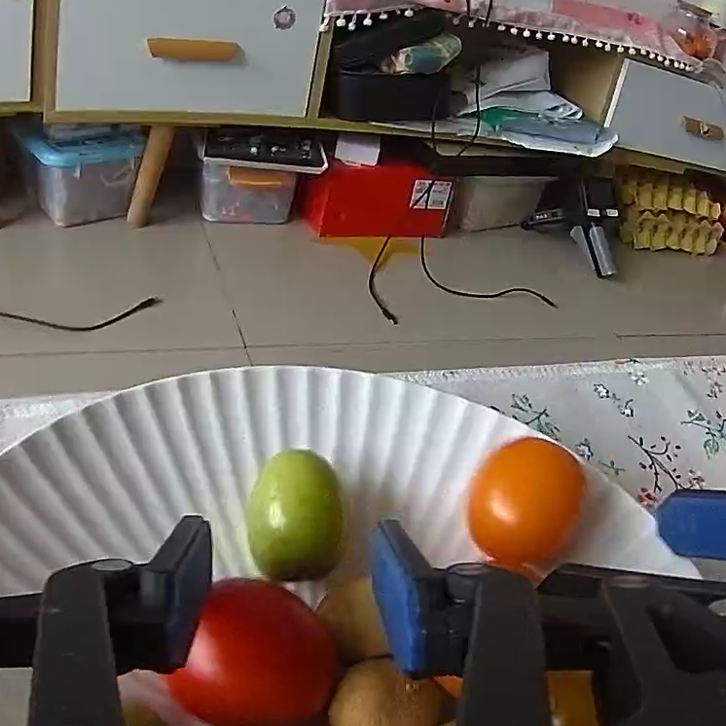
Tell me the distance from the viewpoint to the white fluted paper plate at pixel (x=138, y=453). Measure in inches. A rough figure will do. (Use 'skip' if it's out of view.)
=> 8 in or so.
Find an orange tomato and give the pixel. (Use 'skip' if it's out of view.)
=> (x=525, y=501)
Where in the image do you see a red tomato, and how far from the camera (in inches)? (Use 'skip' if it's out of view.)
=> (x=260, y=653), 6 in
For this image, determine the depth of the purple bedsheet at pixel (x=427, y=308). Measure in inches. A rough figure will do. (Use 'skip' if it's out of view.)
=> skip
